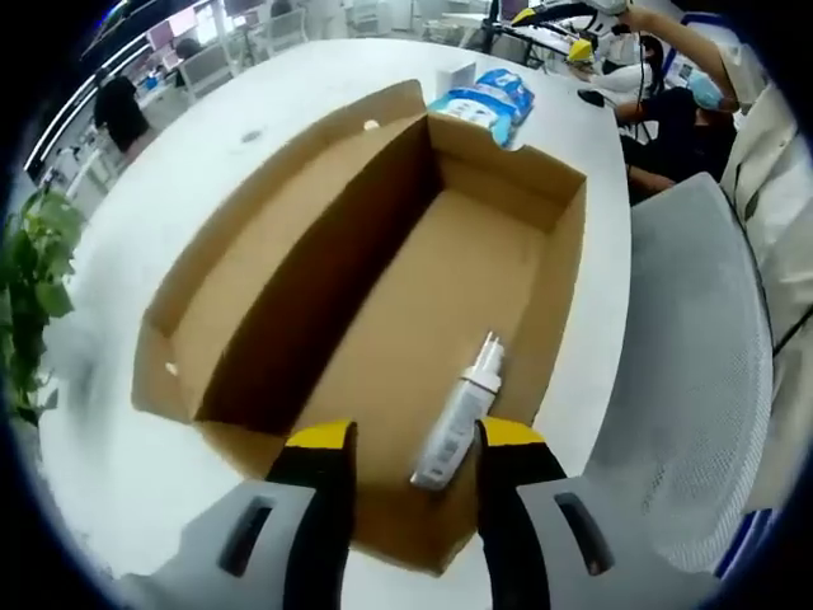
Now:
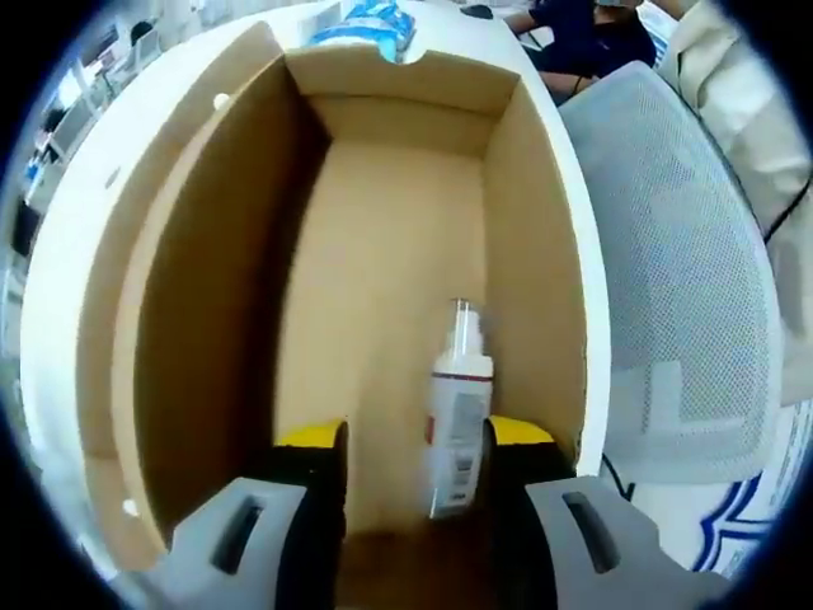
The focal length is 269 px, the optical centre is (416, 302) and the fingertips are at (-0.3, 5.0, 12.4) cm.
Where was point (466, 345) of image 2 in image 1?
[488, 365]
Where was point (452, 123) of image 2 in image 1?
[533, 202]
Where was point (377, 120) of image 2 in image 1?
[481, 183]
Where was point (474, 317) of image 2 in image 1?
[499, 348]
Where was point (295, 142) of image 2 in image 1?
[417, 178]
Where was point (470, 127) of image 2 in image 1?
[545, 209]
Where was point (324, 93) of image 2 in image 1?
[448, 152]
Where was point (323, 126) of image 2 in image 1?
[441, 173]
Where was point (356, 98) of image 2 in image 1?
[469, 163]
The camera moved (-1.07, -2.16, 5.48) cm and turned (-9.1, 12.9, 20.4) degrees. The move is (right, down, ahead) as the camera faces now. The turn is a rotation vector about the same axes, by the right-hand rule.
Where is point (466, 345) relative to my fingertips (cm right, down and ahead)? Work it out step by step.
Match in image 1: (488, 365)
Lens distortion: small
Corrected for the turn = (488, 365) rotated by (9.1, -12.9, -20.4) degrees = (435, 303)
Disparity in y = 303 - 345 = -42 px
Pixels from centre = 303 - 302 = 1 px
Depth = (focal length * move down - pixels from centre * move ahead) / disparity = (269 * (-2.16) - 1 * 5.48) / (-42) = (-581.04 - 5.48) / (-42) = -586.52 / (-42) = 14.0 cm
Right of the camera = (x - centre x) * depth / focal length = (466 - 416) * 14.0 / 269 = 2.6 cm
Down from the camera = (y - centre y) * depth / focal length = (345 - 302) * 14.0 / 269 = 2.2 cm
From the fingertips = (right, down, depth) - fingertips = (2.6, 2.2, 14.0) - (-0.3, 5.0, 12.4) = (2.9, -2.8, 1.6) cm
Would closing now pinch that exact spot? no
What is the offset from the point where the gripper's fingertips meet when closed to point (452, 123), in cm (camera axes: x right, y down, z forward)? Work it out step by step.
Match in image 1: (533, 202)
Lens distortion: too large to triangulate
Estimated depth: about 16.4 cm
Right of the camera: about 2.7 cm
Down from the camera: about -13.1 cm
From the fingertips = (right, down, depth) - fingertips = (2.7, -13.1, 16.4) - (-0.3, 5.0, 12.4) = (3.0, -18.1, 4.0) cm
Would closing now pinch that exact spot? no
